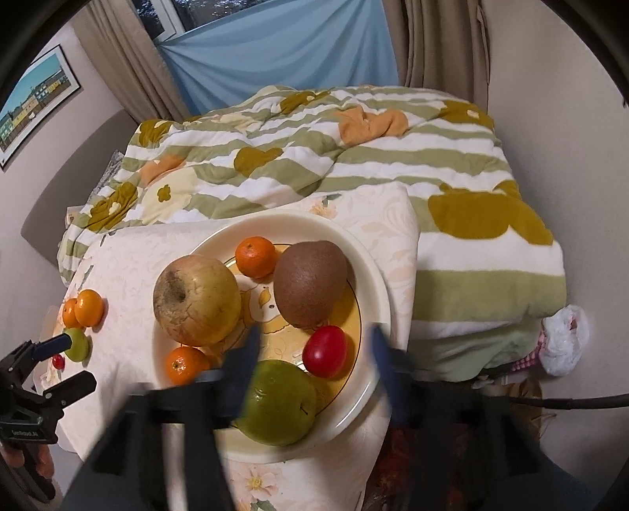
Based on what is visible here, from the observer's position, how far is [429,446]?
1.57 inches

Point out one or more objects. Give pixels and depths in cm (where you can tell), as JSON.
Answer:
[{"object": "red cherry tomato", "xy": [325, 351], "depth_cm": 13.7}, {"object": "cream plate", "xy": [377, 283], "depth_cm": 15.2}, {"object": "green fruit", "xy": [279, 401], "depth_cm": 10.5}, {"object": "white plastic bag", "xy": [564, 338]}, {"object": "green-striped quilt", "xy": [354, 157], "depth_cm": 60.5}, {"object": "large apple", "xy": [196, 299], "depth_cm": 14.6}]

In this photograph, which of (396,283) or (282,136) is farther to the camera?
(282,136)

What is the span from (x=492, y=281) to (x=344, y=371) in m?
0.257

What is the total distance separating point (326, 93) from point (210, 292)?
1.009 meters

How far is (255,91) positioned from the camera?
3.933 feet

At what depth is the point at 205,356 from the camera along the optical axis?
6.49 inches

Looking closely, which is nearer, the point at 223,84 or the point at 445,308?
the point at 445,308

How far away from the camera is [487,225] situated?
0.289 m

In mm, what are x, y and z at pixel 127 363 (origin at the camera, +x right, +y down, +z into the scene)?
(-221, 123, 200)

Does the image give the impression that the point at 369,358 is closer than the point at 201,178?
Yes

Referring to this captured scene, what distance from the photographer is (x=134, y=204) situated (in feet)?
2.731

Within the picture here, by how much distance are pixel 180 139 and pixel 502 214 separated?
1038 mm

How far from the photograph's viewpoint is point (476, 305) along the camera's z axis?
10.90 inches

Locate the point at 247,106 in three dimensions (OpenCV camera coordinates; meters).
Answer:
(-0.318, -0.713, 0.964)

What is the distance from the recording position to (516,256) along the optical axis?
0.249 m

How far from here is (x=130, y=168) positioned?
906 mm

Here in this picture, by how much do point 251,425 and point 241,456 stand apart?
0.127 ft
